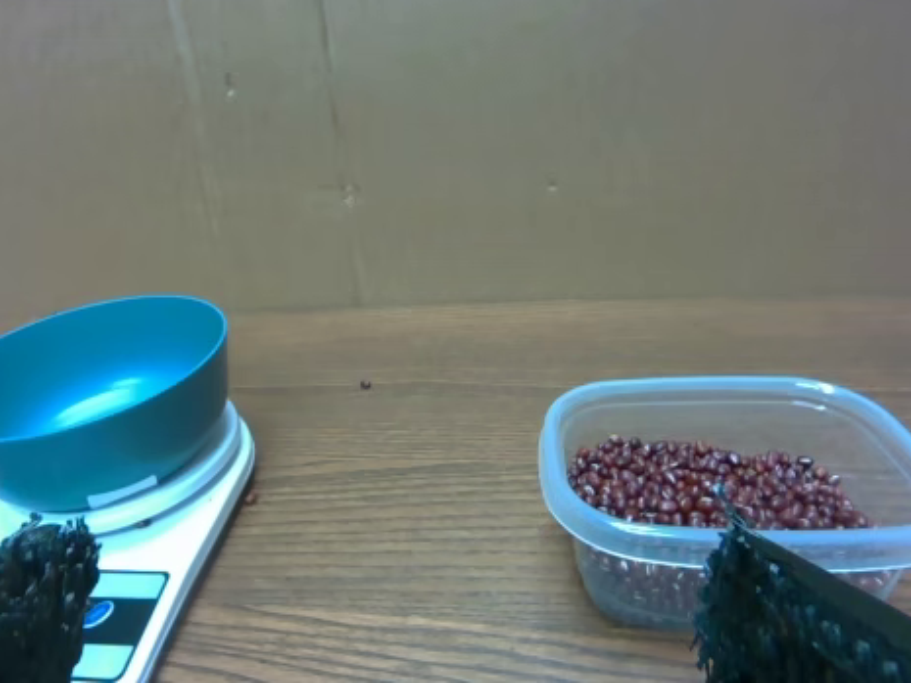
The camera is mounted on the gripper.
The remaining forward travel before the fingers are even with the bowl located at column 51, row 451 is 18 cm.
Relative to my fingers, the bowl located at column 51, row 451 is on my left.
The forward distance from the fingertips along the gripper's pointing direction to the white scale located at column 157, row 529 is 20 cm.
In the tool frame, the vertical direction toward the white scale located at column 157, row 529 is down.
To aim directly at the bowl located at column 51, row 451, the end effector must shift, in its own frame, down.
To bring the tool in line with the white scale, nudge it left.
